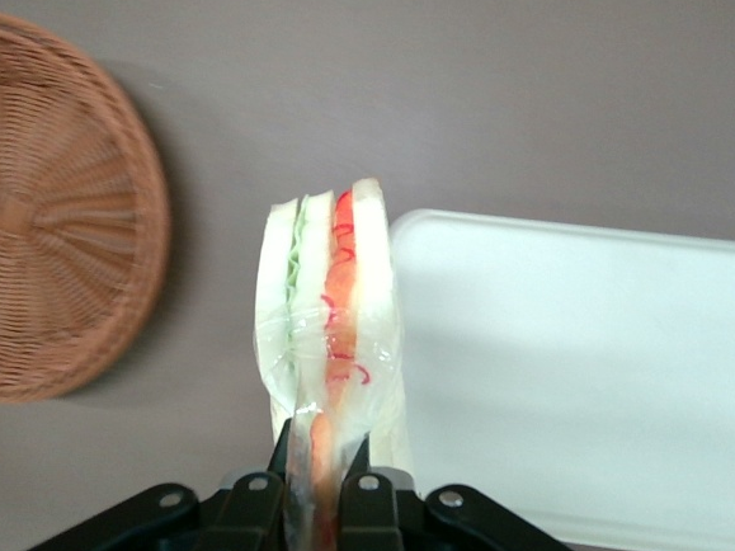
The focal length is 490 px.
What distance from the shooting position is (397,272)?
16.08 inches

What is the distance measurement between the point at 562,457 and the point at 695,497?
11.4 centimetres

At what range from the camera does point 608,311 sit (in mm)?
401

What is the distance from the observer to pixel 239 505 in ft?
0.35

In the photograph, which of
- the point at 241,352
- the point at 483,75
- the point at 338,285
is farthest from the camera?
the point at 241,352

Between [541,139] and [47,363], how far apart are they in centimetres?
44.1

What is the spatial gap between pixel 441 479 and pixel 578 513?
0.12 m

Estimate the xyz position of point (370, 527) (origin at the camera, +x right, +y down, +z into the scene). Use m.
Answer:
(0.000, 0.049, 0.093)

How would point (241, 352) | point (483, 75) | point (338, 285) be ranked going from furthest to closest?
point (241, 352)
point (483, 75)
point (338, 285)

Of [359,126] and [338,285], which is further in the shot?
[359,126]

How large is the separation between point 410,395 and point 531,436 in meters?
0.11

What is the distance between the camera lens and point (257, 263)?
40.9 centimetres

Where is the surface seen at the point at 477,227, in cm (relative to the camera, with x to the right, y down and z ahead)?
(9.0, -3.9, 40.2)

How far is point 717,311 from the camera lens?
39.6cm

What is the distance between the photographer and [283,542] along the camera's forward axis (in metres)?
0.12

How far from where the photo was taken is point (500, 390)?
1.353 ft

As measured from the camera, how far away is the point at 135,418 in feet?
1.43

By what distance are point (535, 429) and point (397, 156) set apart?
10.07 inches

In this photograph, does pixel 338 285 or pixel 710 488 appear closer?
pixel 338 285

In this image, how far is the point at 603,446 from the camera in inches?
16.16

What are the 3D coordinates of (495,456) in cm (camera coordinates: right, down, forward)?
(11.0, 15.5, 41.7)

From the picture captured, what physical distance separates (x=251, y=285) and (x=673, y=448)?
0.38 metres
